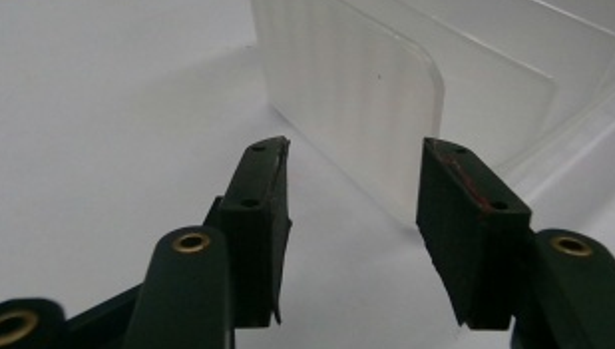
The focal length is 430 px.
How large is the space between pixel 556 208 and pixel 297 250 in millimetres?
121

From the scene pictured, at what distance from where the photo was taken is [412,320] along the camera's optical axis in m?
0.164

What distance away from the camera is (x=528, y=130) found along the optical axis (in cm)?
19.1

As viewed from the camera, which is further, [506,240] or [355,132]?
[355,132]

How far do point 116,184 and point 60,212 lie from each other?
0.083 ft

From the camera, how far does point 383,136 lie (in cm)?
16.4

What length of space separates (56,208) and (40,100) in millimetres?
82

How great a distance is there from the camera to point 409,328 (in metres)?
0.162

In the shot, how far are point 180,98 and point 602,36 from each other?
0.210 metres

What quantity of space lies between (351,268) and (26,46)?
0.820 ft

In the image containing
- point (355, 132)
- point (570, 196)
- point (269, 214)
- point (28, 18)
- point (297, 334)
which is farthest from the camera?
point (28, 18)

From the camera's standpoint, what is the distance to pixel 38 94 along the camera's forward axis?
24.2 centimetres

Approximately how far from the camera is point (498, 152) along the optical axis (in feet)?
0.689

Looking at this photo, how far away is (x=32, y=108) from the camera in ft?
0.770

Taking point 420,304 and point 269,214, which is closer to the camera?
point 269,214

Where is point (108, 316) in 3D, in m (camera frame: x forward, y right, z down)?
(0.066, -0.030, 0.021)

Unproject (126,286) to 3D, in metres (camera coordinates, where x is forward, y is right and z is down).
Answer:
(0.170, -0.070, 0.043)

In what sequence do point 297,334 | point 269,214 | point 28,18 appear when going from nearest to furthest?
1. point 269,214
2. point 297,334
3. point 28,18

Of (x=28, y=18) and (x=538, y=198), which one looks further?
(x=28, y=18)

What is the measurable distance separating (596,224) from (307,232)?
0.425ft

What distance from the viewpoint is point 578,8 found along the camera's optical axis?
0.231 m

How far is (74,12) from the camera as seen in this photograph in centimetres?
30.1

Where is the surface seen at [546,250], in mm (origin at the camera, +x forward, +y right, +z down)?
(66, 36, 12)
